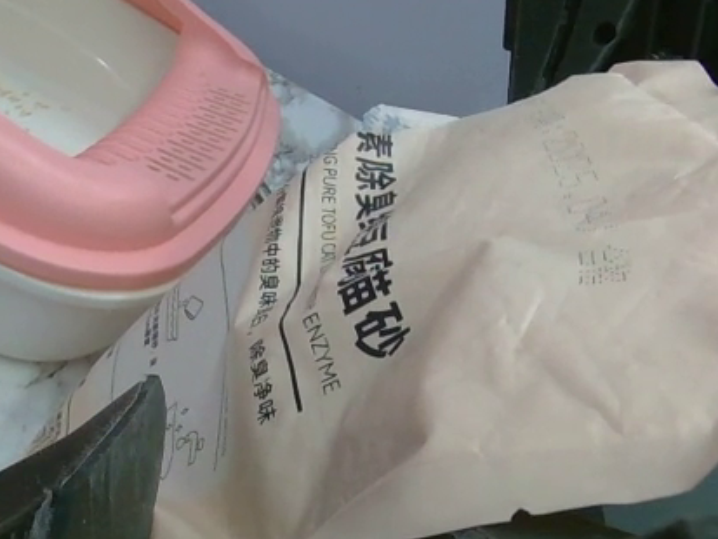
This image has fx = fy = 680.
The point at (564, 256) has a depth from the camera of 10.7 cm.
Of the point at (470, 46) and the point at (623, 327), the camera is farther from the point at (470, 46).
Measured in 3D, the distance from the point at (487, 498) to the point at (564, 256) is 4.1 cm.
